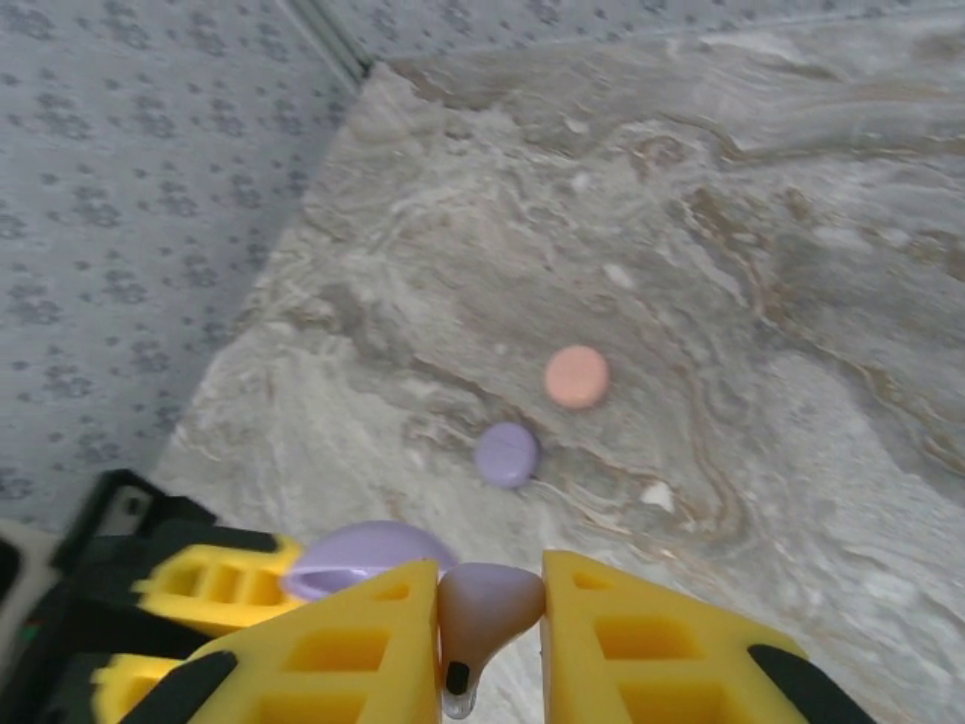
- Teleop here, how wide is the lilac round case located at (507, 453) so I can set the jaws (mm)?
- About 50mm
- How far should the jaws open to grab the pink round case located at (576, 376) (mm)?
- About 49mm
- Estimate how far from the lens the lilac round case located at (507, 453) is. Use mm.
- About 437mm
